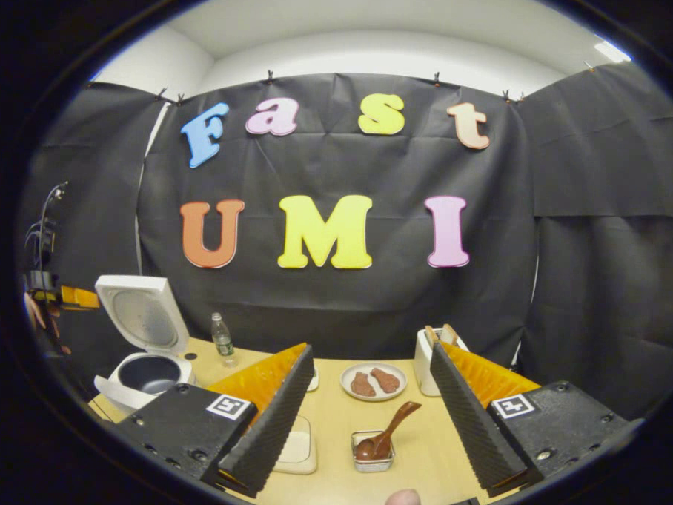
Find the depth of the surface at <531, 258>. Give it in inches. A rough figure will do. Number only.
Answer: 32
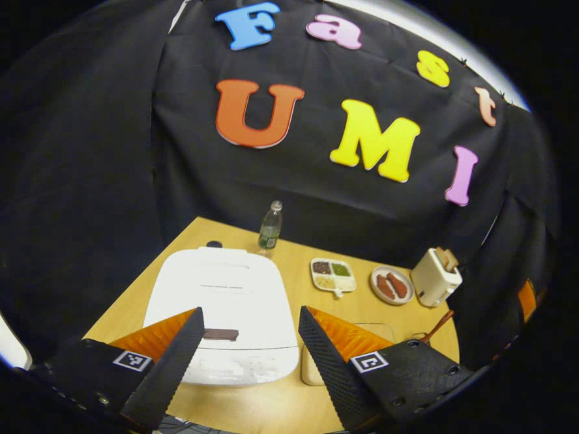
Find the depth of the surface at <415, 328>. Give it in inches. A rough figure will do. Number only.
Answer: 19
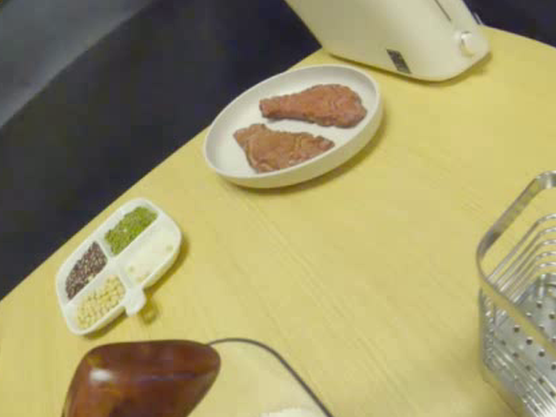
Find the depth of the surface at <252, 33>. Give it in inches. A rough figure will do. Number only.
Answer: 25
